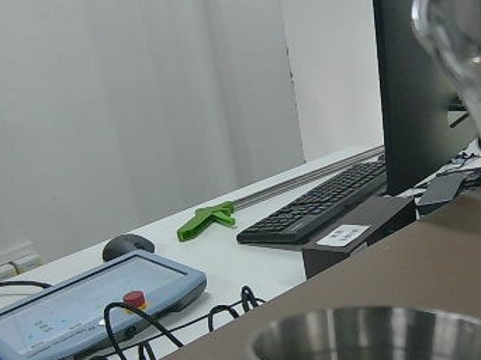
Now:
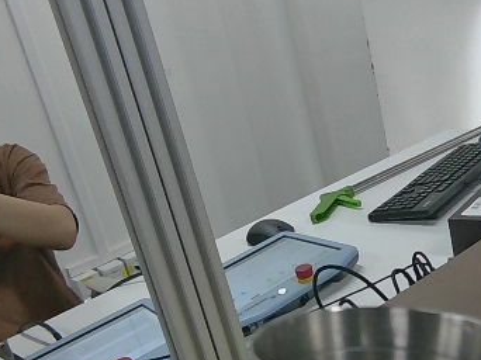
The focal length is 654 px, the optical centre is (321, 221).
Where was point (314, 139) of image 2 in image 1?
[231, 146]
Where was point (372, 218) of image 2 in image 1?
[239, 239]
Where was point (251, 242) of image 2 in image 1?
[105, 259]
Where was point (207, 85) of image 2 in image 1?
[120, 81]
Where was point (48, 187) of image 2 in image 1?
out of view
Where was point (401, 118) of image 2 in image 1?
[320, 130]
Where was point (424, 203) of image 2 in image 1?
[294, 226]
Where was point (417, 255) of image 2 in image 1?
[245, 290]
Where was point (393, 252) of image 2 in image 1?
[246, 280]
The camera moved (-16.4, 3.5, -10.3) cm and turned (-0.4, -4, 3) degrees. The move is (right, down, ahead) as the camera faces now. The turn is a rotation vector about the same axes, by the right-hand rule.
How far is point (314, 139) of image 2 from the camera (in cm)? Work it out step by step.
In image 1: (231, 146)
Lens distortion: small
With the camera's turn undone = (231, 146) rotated by (0.4, 4, -3) degrees = (273, 146)
Parallax in x = 273 - 314 = -41 px
Pixels from centre = 273 - 321 = -48 px
Depth = (focal length * move right - pixels from centre * move ahead) / parallax = (654 * (-16.4) - (-48) * (-10.3)) / (-41) = (-10725.6 - 494.4) / (-41) = -11220 / (-41) = 273.7 cm
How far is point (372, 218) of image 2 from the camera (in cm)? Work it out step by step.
In image 1: (239, 239)
Lens distortion: small
With the camera's turn undone = (239, 239) rotated by (0.4, 4, -3) degrees = (286, 237)
Parallax in x = 286 - 372 = -86 px
Pixels from centre = 286 - 321 = -35 px
Depth = (focal length * move right - pixels from centre * move ahead) / parallax = (654 * (-16.4) - (-35) * (-10.3)) / (-86) = (-10725.6 - 360.5) / (-86) = -11086.1 / (-86) = 128.9 cm
